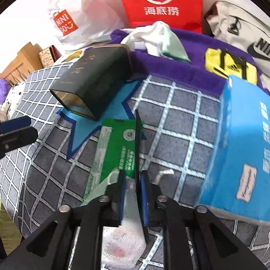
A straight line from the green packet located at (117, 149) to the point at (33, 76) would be 0.44 m long.
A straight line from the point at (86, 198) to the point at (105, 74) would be 0.15 m long.
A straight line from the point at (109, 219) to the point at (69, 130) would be 0.16 m long.
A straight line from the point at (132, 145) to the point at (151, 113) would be 0.05 m long.
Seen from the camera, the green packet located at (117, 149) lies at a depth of 0.15 m.
